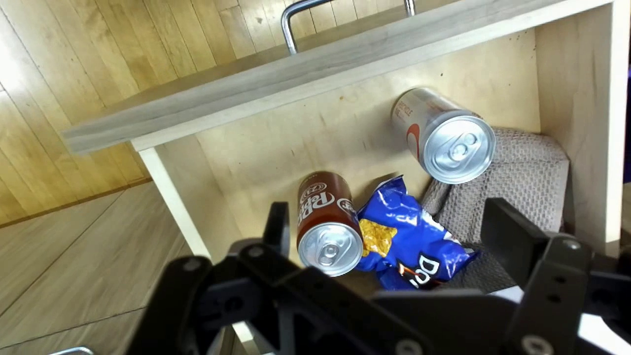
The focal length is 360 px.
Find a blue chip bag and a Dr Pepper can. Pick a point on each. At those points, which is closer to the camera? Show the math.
Blue chip bag: pixel (414, 236), depth ≈ 35.2 cm
Dr Pepper can: pixel (323, 207), depth ≈ 30.7 cm
Comparison: 30.7 < 35.2
Closer: Dr Pepper can
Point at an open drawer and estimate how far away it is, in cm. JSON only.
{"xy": [276, 143], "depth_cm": 37.3}
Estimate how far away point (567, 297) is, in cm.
8.8
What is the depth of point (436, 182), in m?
0.359
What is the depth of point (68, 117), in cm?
105.8
